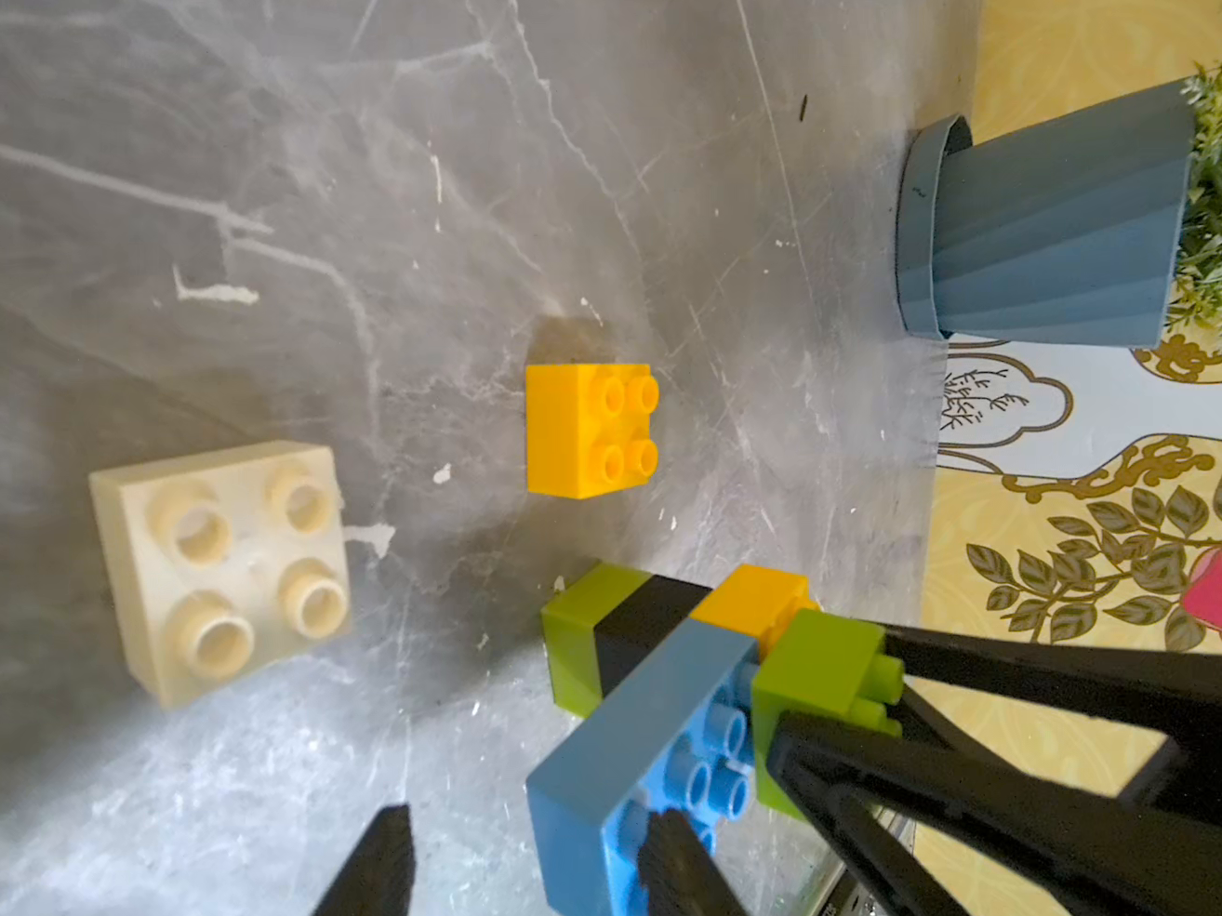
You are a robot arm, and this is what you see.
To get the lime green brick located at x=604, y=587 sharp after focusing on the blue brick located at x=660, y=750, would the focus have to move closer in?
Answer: no
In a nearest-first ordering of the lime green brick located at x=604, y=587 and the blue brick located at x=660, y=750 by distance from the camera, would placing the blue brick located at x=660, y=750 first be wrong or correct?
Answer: correct
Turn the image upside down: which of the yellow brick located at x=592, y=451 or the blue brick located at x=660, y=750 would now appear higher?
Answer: the blue brick
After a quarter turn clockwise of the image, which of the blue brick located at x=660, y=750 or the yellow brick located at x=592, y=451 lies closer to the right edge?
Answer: the yellow brick
